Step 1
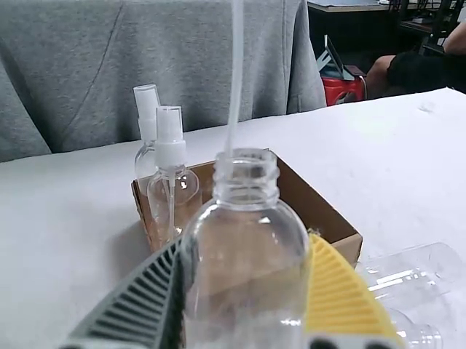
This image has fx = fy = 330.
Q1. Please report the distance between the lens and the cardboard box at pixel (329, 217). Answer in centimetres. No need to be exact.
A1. 29cm

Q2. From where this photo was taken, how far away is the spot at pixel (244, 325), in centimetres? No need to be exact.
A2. 10cm

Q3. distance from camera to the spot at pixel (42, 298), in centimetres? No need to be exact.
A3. 28cm

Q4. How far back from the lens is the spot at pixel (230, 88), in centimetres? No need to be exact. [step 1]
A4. 50cm

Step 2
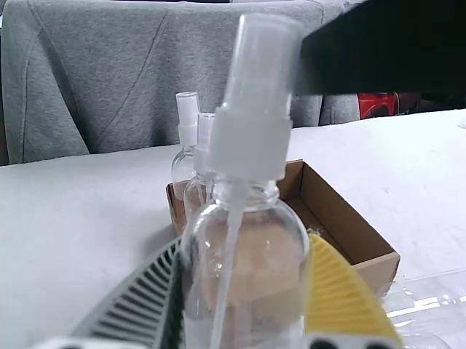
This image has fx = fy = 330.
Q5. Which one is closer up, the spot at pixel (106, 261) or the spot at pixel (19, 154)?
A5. The spot at pixel (106, 261)

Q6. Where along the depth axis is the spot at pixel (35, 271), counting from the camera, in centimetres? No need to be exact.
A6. 30cm

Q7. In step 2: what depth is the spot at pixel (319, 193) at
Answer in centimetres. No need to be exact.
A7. 35cm

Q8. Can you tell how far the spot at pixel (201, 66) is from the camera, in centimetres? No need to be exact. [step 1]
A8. 47cm

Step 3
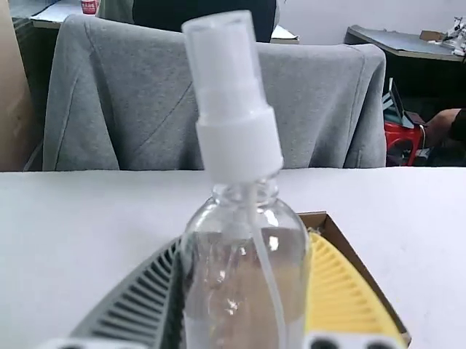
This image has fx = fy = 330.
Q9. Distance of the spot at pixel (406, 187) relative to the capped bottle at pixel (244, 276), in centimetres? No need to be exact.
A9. 49cm

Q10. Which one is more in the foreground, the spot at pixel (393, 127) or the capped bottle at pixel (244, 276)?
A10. The capped bottle at pixel (244, 276)

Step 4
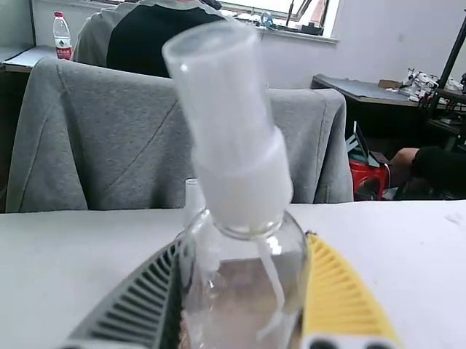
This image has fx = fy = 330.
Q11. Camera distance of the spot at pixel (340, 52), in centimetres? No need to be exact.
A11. 201cm

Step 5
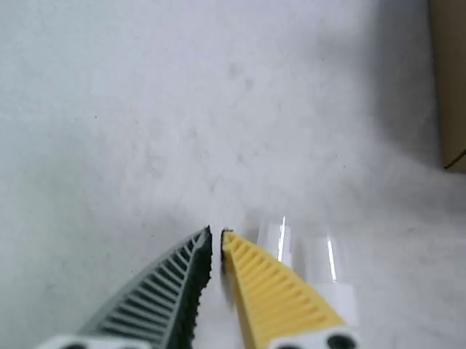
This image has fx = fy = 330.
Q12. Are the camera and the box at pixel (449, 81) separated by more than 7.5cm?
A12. Yes

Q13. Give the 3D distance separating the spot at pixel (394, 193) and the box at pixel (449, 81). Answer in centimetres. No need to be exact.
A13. 7cm

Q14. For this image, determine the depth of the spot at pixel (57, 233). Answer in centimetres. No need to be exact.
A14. 18cm

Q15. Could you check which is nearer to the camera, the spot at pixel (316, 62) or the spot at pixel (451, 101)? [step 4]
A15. The spot at pixel (451, 101)

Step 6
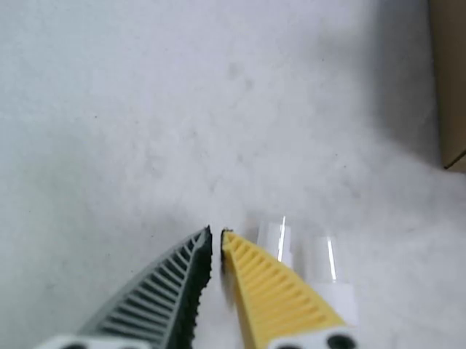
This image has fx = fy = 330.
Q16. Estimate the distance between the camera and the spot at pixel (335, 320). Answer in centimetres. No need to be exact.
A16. 8cm

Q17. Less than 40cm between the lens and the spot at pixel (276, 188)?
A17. Yes

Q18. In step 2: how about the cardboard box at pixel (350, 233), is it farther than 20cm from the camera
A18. Yes

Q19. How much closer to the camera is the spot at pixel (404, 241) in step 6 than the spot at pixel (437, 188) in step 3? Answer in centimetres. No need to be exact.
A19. 36cm

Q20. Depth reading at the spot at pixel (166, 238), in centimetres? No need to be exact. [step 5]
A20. 18cm

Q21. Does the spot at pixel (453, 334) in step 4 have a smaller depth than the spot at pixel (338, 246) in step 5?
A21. No

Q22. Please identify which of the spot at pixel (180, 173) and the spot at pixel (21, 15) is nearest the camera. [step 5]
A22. The spot at pixel (180, 173)

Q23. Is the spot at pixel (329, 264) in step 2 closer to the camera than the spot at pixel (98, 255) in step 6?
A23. Yes

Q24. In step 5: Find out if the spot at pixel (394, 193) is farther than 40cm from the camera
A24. No

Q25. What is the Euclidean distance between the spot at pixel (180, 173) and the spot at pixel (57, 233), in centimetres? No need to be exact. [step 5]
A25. 8cm

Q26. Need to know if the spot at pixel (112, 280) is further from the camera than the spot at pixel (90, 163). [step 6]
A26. No

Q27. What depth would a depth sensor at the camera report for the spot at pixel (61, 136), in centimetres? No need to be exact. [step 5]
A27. 21cm

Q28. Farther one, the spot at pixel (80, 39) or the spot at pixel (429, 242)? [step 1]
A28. The spot at pixel (80, 39)

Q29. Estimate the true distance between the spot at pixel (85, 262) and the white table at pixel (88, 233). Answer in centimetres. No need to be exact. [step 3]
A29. 4cm

